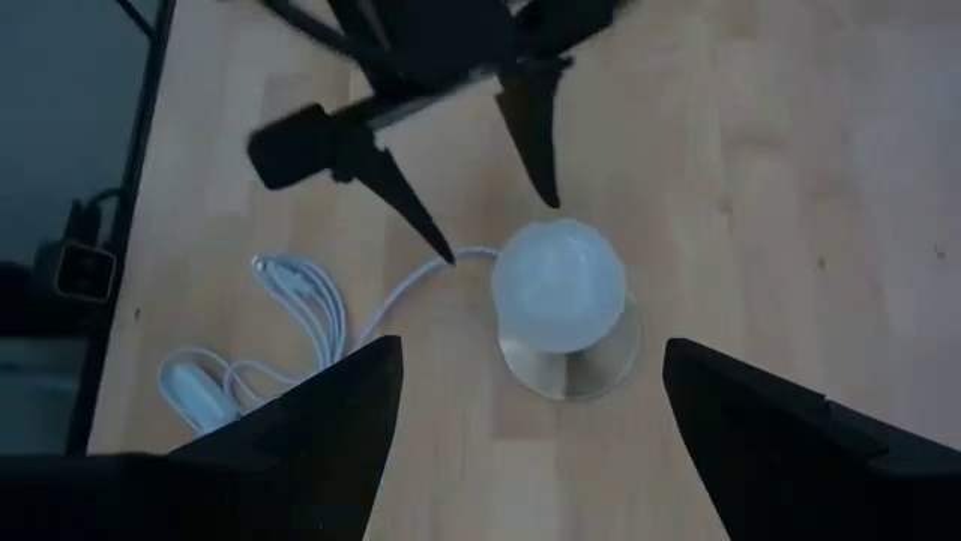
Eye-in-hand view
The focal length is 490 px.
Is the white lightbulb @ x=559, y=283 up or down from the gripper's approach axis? down
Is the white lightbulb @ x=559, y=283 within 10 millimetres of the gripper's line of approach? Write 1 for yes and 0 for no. 0
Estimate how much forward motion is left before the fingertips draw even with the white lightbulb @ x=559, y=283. 9.9 centimetres
